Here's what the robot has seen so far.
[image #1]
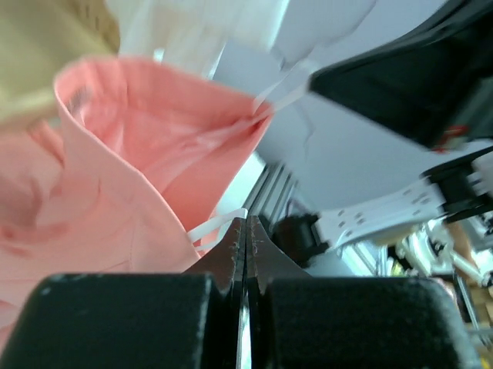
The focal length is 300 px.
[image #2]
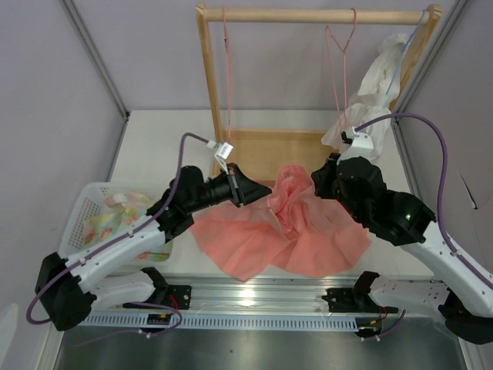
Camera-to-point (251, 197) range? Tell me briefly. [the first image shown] Roughly 663 mm from the viewpoint.
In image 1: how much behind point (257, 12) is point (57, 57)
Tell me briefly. It's 130 mm farther away.
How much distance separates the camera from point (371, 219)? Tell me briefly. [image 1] It's roughly 477 mm from the lens.
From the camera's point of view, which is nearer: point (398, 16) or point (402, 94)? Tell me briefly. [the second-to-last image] It's point (402, 94).
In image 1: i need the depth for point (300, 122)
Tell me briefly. That's 728 mm.
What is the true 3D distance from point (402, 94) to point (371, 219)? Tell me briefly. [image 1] About 319 mm.
